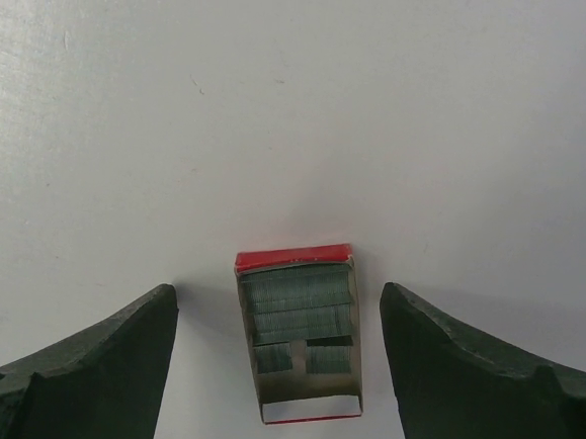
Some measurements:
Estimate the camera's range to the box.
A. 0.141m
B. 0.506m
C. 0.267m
A

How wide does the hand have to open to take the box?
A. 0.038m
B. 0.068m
A

